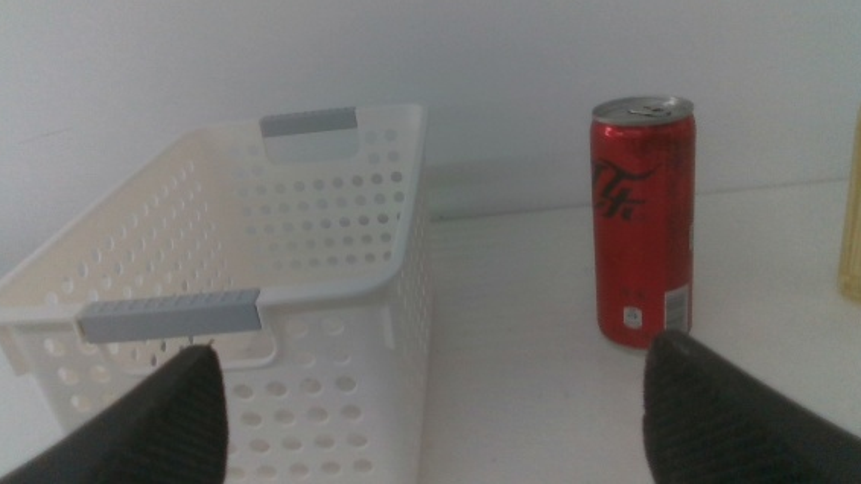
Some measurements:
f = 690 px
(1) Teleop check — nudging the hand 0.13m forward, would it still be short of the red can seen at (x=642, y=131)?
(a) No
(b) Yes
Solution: (b) Yes
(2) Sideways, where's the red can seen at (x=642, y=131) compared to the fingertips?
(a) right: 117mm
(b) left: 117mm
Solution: (a) right: 117mm
